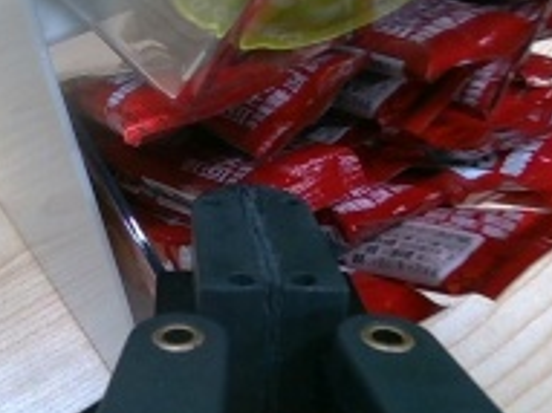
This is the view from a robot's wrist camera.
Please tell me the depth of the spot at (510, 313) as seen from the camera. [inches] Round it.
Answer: Roughly 9 in from the viewpoint.
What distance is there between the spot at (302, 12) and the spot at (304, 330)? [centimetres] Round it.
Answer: roughly 5 cm
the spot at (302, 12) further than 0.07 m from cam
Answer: yes
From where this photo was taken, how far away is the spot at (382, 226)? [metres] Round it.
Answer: Looks like 0.13 m.
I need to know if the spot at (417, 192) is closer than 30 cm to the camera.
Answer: yes
